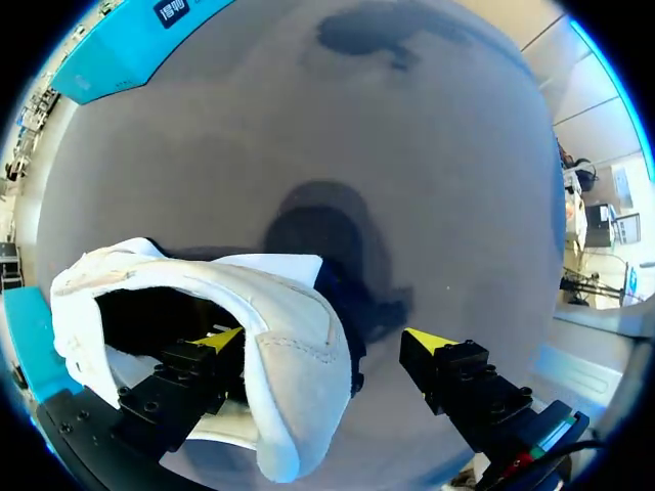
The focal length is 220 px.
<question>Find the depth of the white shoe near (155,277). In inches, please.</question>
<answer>2.6</answer>
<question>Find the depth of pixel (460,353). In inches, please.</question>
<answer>2.4</answer>
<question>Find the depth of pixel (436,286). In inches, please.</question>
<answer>6.2</answer>
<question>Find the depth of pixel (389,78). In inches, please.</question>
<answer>6.2</answer>
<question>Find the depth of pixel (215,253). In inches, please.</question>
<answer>5.8</answer>
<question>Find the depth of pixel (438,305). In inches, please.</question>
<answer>6.2</answer>
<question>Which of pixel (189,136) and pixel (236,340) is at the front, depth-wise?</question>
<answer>pixel (236,340)</answer>
